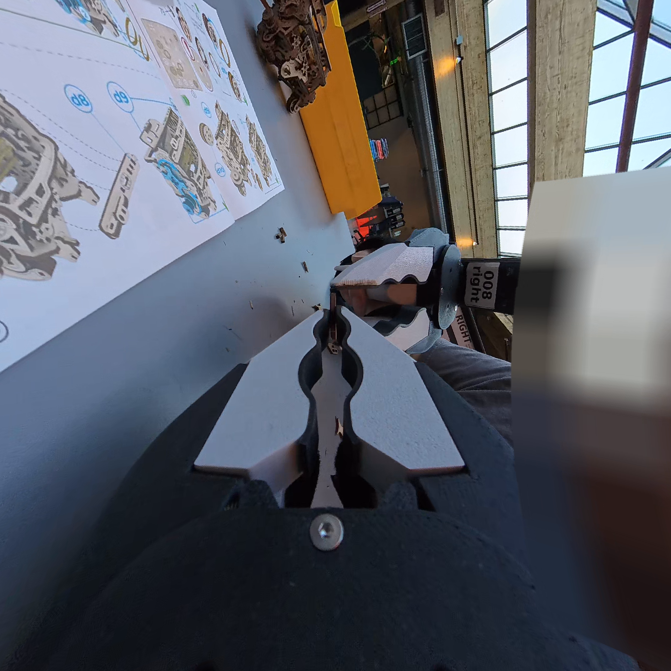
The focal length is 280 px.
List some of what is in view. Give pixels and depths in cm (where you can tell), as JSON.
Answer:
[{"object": "ring", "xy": [332, 326]}, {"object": "assembled model", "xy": [294, 54], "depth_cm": 32.5}]

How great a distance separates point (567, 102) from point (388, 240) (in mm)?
4719

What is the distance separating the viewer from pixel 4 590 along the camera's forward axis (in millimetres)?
60

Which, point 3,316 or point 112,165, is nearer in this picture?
point 3,316

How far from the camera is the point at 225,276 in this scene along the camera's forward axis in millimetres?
165

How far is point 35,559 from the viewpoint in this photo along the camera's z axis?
0.216 ft

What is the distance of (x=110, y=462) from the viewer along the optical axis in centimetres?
8.6

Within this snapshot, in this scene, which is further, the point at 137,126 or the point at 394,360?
the point at 137,126

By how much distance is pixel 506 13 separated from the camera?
4748 mm

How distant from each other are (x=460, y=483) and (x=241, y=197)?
0.693 ft

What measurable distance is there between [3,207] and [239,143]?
0.596 feet

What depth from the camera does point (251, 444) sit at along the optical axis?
0.229 feet

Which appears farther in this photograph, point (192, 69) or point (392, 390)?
point (192, 69)

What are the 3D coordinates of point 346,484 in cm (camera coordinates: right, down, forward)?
(1.1, 13.9, 26.2)

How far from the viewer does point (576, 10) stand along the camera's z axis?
2837 millimetres

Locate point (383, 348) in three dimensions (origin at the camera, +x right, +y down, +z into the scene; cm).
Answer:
(1.7, 0.5, 10.3)

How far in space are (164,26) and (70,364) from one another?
0.193 m

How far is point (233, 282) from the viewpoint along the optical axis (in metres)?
0.172
